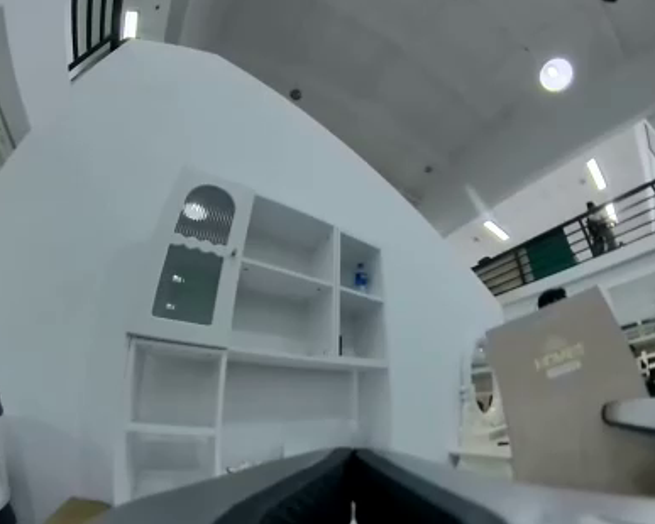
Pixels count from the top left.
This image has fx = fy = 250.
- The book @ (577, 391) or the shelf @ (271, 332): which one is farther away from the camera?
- the shelf
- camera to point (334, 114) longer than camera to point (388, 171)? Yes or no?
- no
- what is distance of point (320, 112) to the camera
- approximately 4.27 meters
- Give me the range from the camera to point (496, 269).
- approximately 4.23 meters
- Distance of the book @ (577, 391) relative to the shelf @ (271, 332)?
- approximately 1.08 meters
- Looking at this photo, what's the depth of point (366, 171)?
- approximately 2.15 meters
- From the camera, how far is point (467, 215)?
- approximately 4.89 meters
